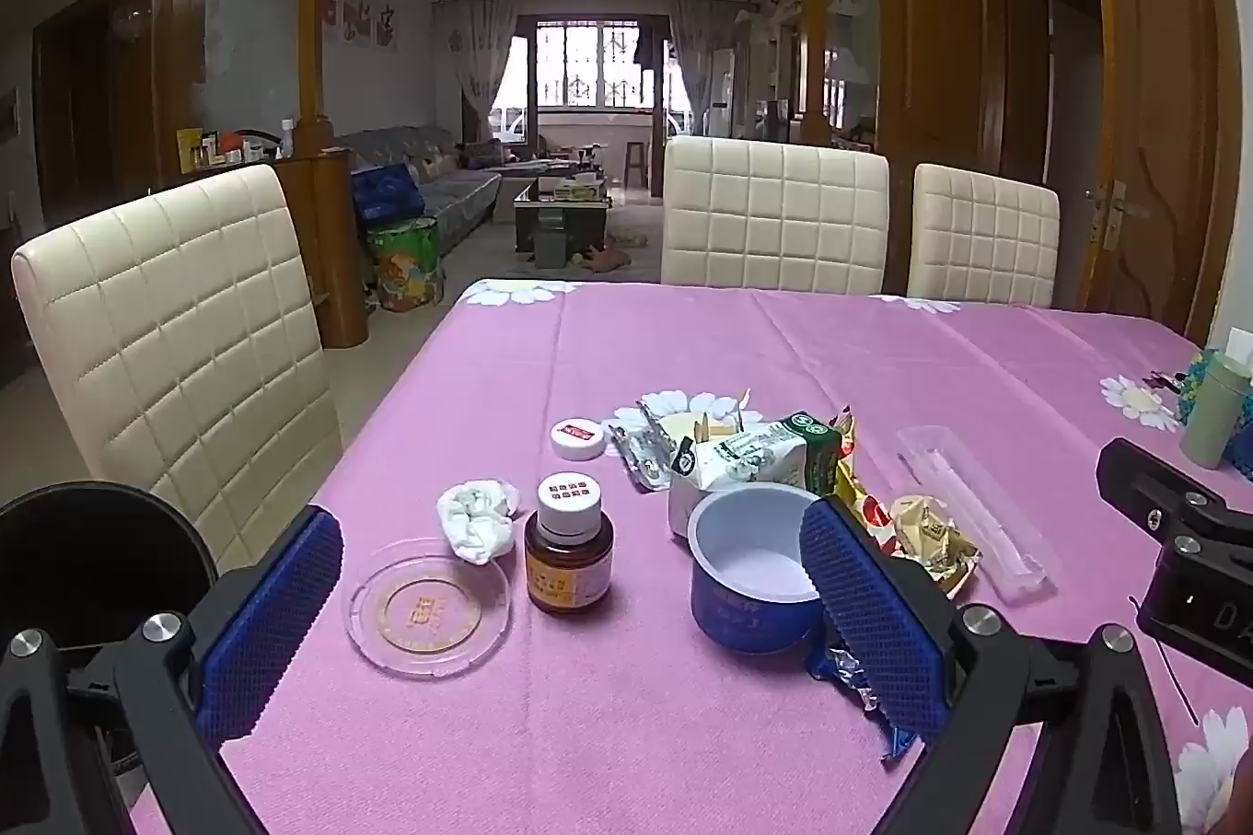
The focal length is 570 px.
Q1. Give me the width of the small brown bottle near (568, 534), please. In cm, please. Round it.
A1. The real-world width of the small brown bottle near (568, 534) is close to 4 cm.

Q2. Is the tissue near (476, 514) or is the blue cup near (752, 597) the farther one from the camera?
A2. Depth comparison of the tissue near (476, 514) and the blue cup near (752, 597): the farther is the tissue.

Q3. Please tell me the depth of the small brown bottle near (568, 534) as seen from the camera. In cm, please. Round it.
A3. From the viewpoint of this photo, the small brown bottle near (568, 534) is 25 cm away.

